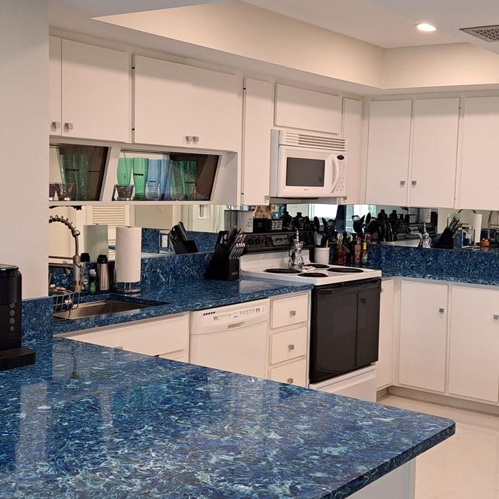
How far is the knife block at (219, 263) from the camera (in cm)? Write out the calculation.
Endpoints: (205, 268), (239, 268)
Actual span ≈ 20.4 cm
Span in the image = 239 − 205 = 34 px
Focal length ≈ 760 px
Distance from the camera = focal length × actual span / span in the image = 760 × 20.4 / 34 = 456.0 cm
